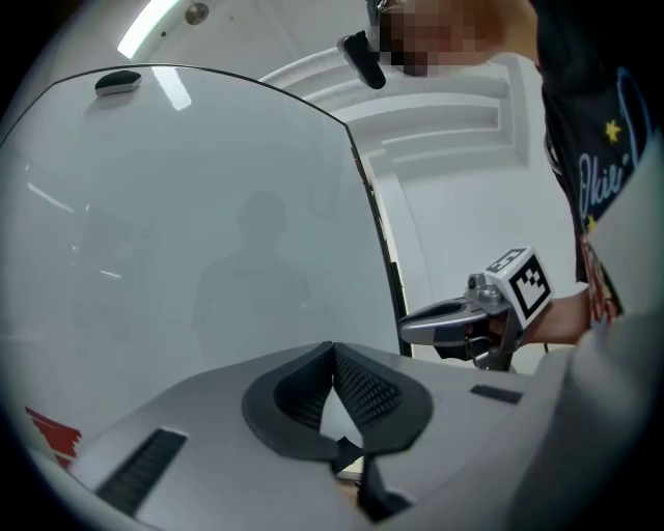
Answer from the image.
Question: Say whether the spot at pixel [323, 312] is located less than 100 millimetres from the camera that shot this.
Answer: no

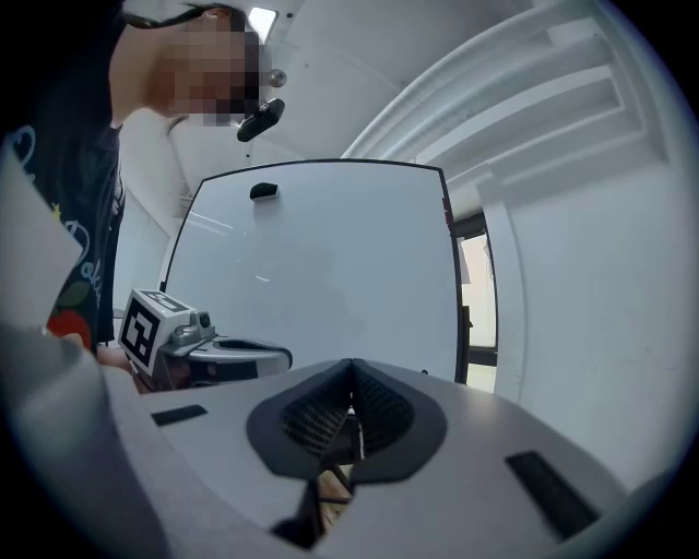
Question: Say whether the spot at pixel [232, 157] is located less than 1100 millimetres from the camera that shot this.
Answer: no

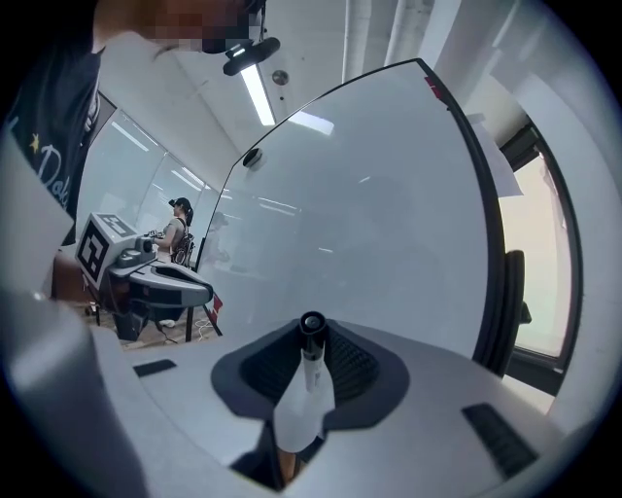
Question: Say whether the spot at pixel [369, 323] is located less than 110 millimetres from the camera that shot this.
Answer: no

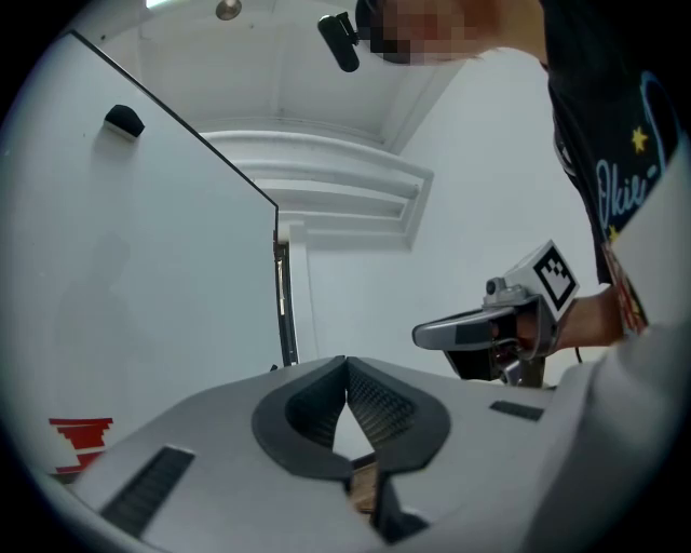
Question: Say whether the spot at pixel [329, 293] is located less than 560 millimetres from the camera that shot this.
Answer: no

